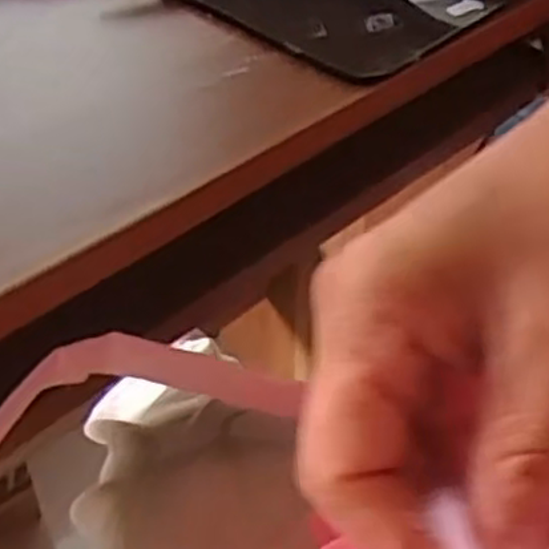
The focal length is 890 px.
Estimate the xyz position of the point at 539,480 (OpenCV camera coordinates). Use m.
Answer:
(0.053, 0.041, 0.173)

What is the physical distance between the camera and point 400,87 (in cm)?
33.6

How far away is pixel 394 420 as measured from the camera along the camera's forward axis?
0.583 feet

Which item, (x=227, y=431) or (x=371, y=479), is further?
(x=227, y=431)

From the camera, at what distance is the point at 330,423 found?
0.178 meters

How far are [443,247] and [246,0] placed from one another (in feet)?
0.743

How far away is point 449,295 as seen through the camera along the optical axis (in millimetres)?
178

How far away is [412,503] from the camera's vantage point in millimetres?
176

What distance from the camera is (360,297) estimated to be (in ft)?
0.588

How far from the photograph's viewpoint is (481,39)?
369mm

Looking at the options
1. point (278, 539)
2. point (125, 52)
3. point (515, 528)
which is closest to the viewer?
point (515, 528)

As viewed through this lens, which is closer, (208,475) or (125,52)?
(208,475)

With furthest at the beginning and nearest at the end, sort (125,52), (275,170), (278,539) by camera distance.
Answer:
(125,52) → (275,170) → (278,539)

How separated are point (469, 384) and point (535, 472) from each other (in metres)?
0.022

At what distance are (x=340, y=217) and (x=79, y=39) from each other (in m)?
0.148

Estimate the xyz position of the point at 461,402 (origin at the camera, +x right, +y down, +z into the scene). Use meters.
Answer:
(0.038, 0.026, 0.179)

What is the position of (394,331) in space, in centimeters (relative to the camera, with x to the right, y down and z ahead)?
(2.4, 1.1, 17.7)

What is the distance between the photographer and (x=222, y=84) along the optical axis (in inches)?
13.10

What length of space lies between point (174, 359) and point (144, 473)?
0.048 m

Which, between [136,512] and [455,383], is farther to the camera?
[136,512]

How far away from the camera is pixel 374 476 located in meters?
0.177

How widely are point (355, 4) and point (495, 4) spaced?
59 mm

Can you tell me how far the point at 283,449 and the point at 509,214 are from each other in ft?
0.536
